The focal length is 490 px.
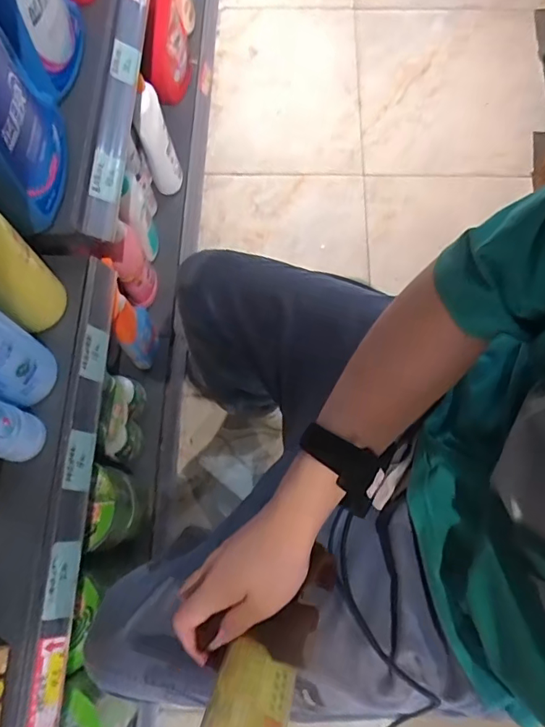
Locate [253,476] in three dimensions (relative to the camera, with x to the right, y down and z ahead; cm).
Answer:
(-4.2, 24.3, 106.5)

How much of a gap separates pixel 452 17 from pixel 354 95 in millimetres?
363

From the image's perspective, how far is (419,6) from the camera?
1.46 meters

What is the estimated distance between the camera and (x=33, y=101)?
1.943ft

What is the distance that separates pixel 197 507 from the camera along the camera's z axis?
1.00 metres

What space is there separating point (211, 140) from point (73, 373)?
36.64 inches

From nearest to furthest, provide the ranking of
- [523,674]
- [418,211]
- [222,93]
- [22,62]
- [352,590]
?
[523,674] < [352,590] < [22,62] < [418,211] < [222,93]

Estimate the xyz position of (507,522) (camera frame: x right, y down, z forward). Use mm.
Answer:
(172, 116, 361)

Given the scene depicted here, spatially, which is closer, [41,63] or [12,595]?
[12,595]

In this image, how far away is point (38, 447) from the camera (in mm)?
601

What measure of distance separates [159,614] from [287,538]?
0.688ft

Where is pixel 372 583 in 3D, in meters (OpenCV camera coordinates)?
(0.091, 0.199, 0.446)

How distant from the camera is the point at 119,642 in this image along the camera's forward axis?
1.600 feet

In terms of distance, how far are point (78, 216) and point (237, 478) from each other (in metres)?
0.62

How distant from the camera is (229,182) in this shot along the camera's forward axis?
1.24m

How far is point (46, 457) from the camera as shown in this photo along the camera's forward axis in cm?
60.6

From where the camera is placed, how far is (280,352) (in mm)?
562

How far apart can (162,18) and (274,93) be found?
32.9cm

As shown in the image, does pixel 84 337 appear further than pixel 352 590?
Yes

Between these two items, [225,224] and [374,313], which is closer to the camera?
[374,313]

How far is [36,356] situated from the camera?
0.58m

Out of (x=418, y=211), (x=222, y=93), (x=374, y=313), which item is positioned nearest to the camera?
(x=374, y=313)

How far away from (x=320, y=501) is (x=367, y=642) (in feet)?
0.52
